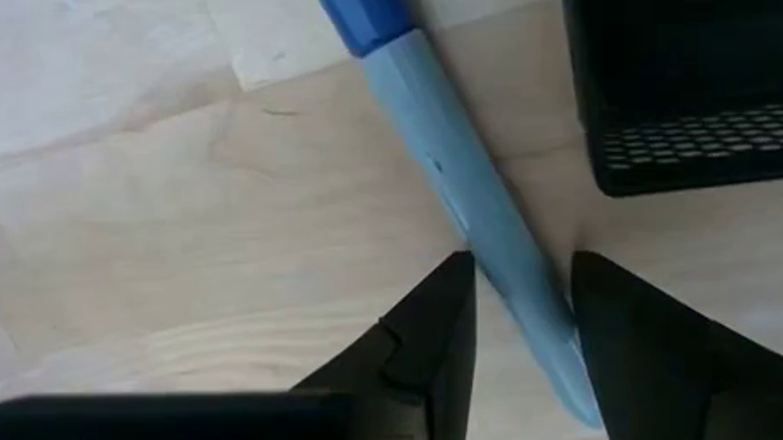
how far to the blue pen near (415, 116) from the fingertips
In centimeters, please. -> approx 3.7 cm
